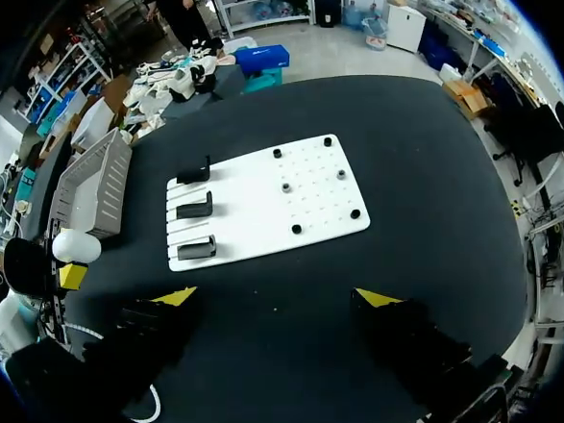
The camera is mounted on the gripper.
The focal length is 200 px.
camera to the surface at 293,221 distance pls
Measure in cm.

26.8 centimeters.

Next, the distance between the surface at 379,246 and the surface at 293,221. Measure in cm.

12.3 centimeters.

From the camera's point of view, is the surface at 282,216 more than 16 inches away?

No.

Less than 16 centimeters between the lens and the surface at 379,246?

No.

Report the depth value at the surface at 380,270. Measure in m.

0.239 meters.

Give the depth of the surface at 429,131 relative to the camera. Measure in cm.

30.0 centimeters.

